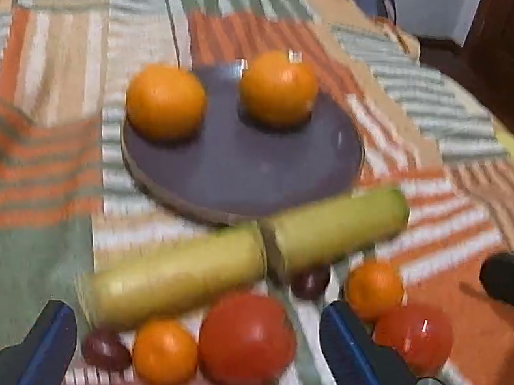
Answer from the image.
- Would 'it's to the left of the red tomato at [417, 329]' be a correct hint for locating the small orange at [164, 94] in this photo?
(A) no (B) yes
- (B) yes
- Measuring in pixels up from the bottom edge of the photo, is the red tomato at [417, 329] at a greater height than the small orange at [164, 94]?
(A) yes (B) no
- (B) no
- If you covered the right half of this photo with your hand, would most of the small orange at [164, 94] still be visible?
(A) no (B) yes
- (B) yes
